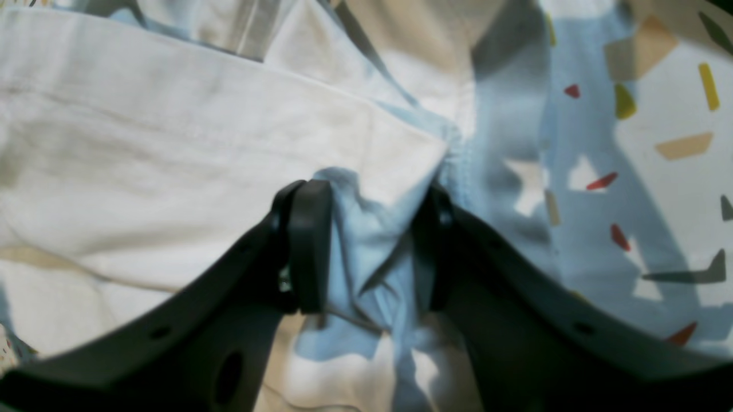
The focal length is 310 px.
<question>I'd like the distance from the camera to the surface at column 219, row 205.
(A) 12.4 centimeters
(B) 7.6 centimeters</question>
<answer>A</answer>
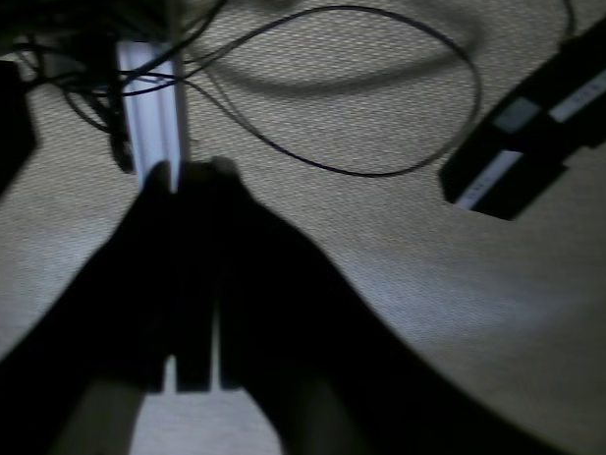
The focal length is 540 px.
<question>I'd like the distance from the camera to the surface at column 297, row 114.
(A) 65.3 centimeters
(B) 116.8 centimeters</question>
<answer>A</answer>
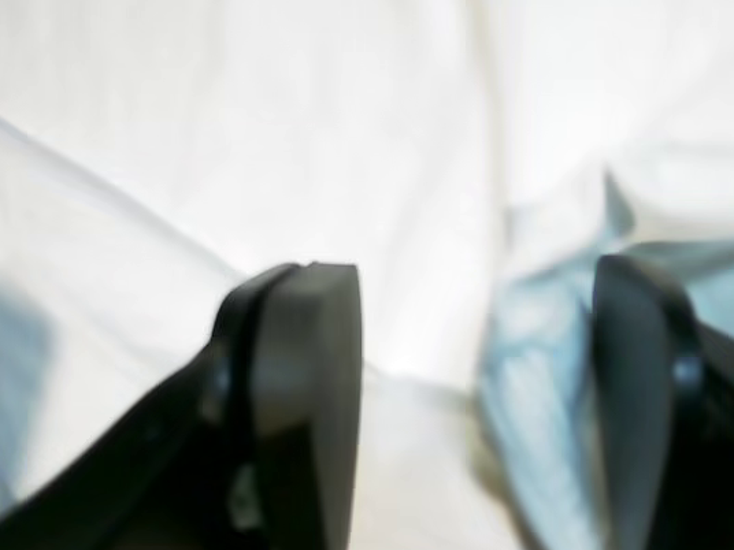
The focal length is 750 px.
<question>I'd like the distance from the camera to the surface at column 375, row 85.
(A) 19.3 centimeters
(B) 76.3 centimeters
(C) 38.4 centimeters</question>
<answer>A</answer>
